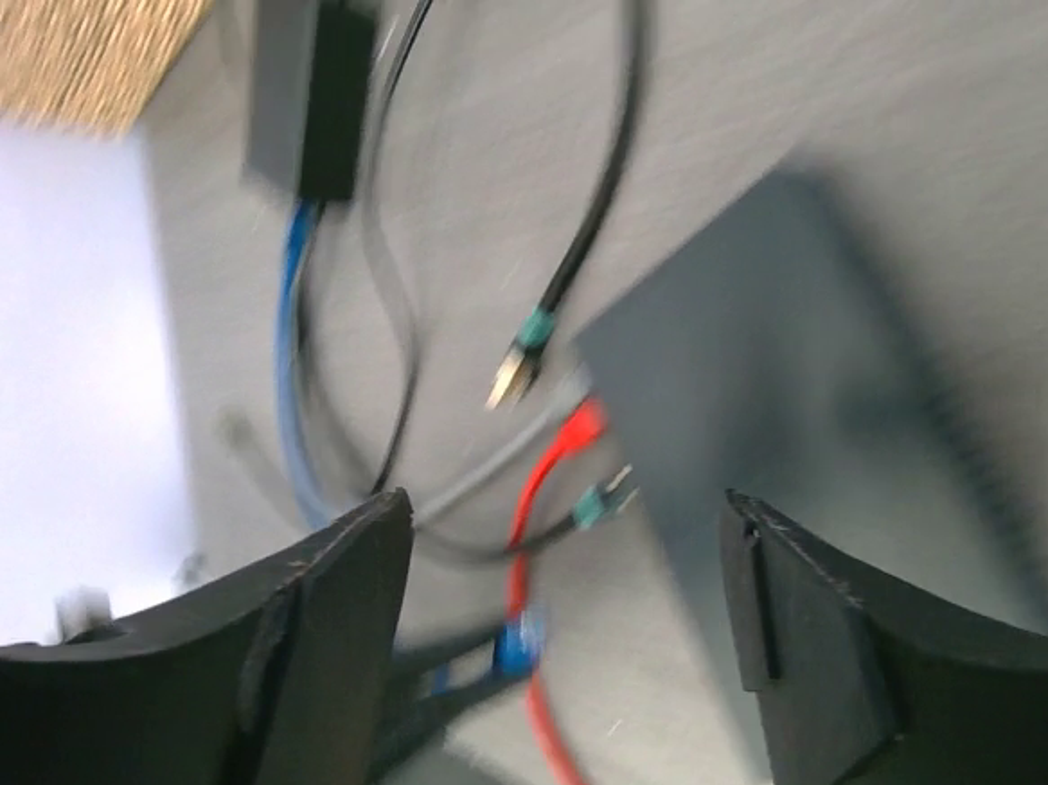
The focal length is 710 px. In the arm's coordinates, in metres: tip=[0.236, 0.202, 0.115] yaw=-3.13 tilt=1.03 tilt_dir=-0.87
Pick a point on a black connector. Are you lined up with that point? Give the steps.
Black connector: pixel (313, 44)
Spot straight below the gripper: (760, 467)
Gap right in the picture ≈ -0.233 m
Gap up in the picture ≈ 0.171 m
Picture right, in the arm's axes = (cos(yaw), sin(yaw)) = (cos(-3.13), sin(-3.13)) = (-1.000, -0.012)
Picture up, in the arm's axes = (-sin(yaw), cos(yaw)) = (0.012, -1.000)
Move = gap right × picture right + gap up × picture up = -0.233 × (-1.000, -0.012) + 0.171 × (0.012, -1.000) = (0.235, -0.168) m
Target = tip + move = (0.236, 0.202) + (0.235, -0.168) = (0.471, 0.034) m
Length of the move = √(0.235² + (-0.168)²) = 0.289 m
Lined up (within 0.02 m)? 0.289 ≥ 0.02, so no
